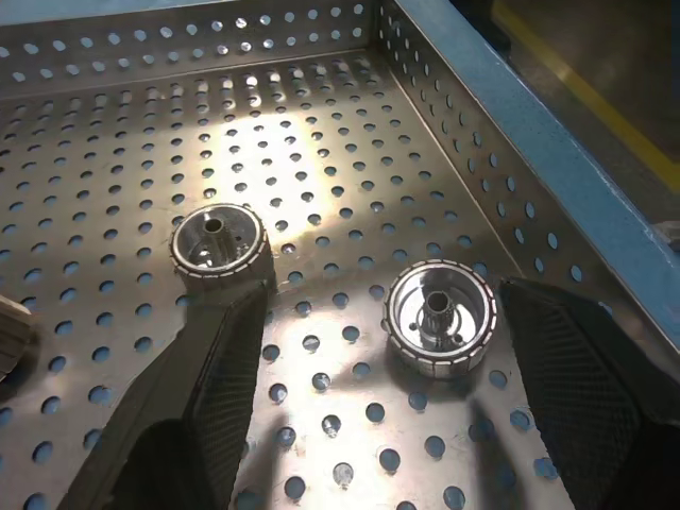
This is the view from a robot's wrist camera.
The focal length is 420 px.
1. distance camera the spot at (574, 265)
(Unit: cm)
14.2
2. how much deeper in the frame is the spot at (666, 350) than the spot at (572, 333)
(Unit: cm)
4.2
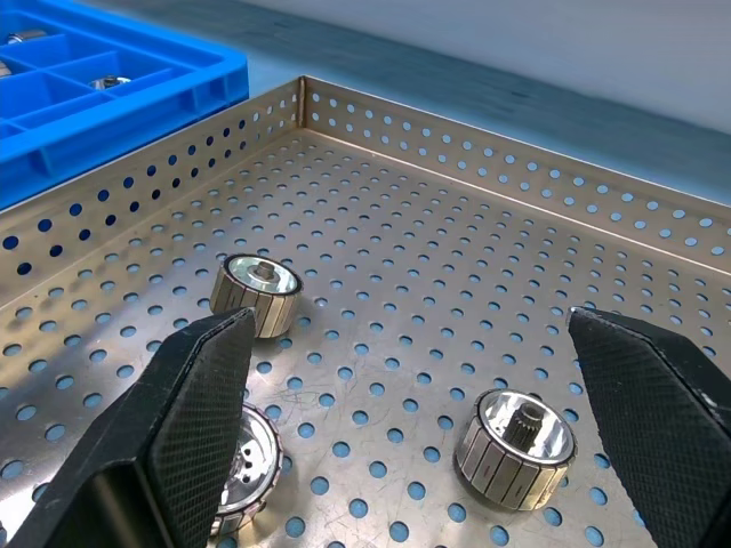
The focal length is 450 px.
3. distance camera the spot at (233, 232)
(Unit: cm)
25.3
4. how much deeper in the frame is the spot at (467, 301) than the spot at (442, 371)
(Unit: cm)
3.4
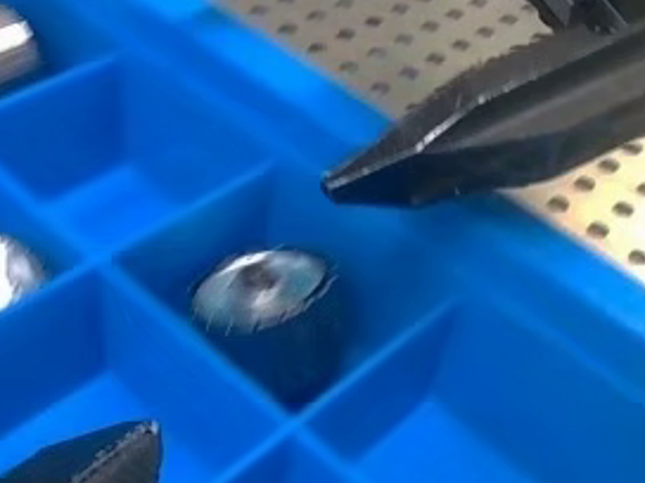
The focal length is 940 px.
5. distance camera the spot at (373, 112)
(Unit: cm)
20.8
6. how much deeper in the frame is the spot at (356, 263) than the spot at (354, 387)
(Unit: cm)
3.2
